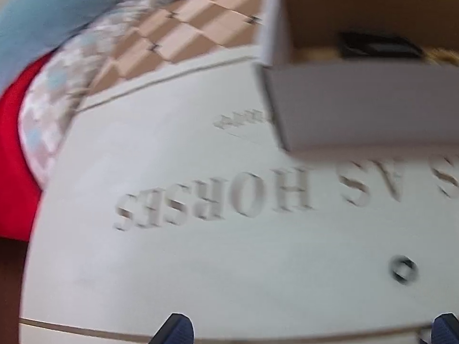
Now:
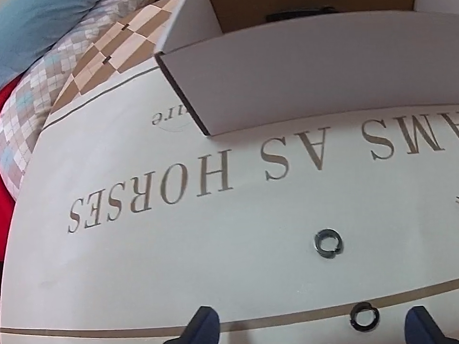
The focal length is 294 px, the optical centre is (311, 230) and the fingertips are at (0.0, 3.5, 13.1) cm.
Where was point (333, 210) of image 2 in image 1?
[407, 240]
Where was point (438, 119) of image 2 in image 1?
out of view
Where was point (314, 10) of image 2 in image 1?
[386, 37]
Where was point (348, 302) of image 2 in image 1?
[416, 323]
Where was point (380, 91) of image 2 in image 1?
[451, 132]
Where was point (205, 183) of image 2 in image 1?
[284, 200]
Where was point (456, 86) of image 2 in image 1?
out of view
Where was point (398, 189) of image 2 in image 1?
out of view
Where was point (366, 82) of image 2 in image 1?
[442, 123]
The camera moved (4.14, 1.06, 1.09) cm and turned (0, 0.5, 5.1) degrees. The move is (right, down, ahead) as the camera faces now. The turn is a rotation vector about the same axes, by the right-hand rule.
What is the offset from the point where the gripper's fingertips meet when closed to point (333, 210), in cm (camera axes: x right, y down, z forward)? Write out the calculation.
Match in image 1: (407, 240)
Lens distortion: small
With the camera's turn undone = (407, 240) rotated by (0, -0.5, -5.1) degrees = (405, 232)
Shift in x = 405 - 333 = 72 px
Pixels from centre = 405 - 311 = 94 px
Depth = (focal length * move right - pixels from centre * move ahead) / shift = (294 * 4.14 - 94 * 1.09) / 72 = (1217.16 - 102.46) / 72 = 1114.7 / 72 = 15.5 cm
Right of the camera = (x - centre x) * depth / focal length = (333 - 311) * 15.5 / 294 = 1.2 cm
Down from the camera = (y - centre y) * depth / focal length = (210 - 230) * 15.5 / 294 = -1.1 cm
Offset = (right, down, depth) - fingertips = (1.2, -1.1, 15.5) - (0.0, 3.5, 13.1) = (1.2, -4.6, 2.4) cm
Between the fingers? no
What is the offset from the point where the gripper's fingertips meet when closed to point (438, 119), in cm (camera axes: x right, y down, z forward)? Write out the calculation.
Match in image 1: out of view, so can't triangulate
Estimated depth: about 16.0 cm
Right of the camera: about 7.9 cm
Down from the camera: about -6.9 cm
Offset = (right, down, depth) - fingertips = (7.9, -6.9, 16.0) - (0.0, 3.5, 13.1) = (7.9, -10.4, 2.9) cm
Between the fingers? no
